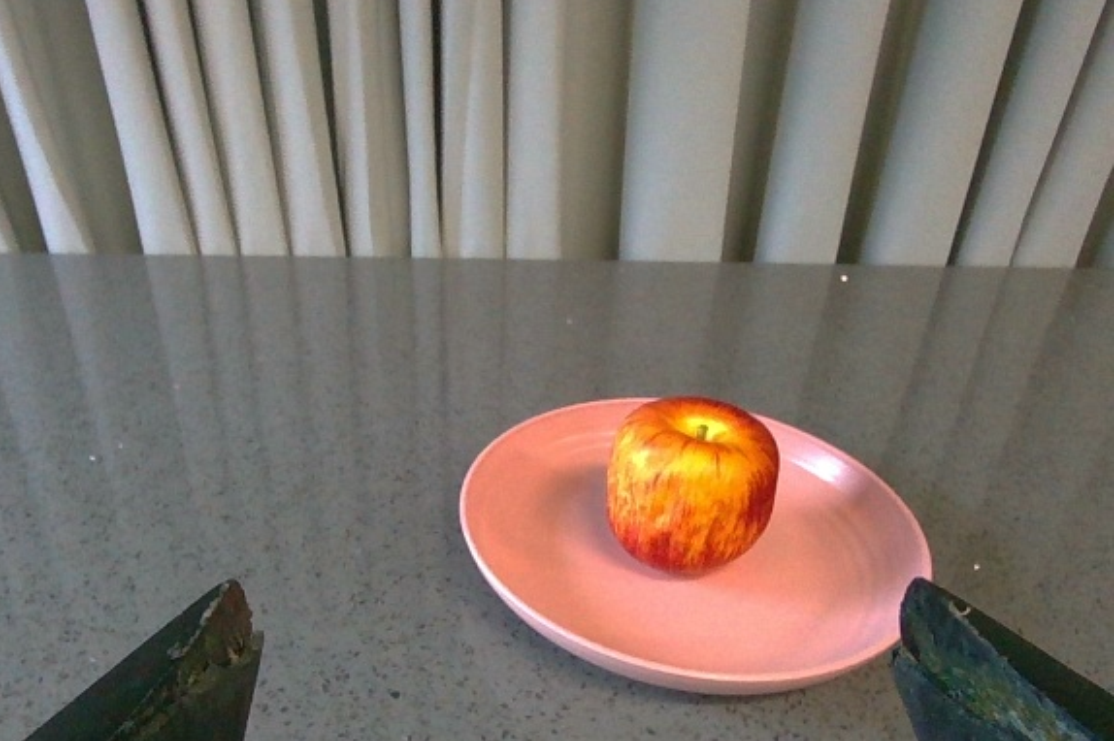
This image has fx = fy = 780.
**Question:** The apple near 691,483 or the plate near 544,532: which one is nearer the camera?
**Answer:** the apple

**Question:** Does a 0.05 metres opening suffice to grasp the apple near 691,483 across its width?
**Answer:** no

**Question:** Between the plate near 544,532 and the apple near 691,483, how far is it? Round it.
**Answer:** about 8 centimetres

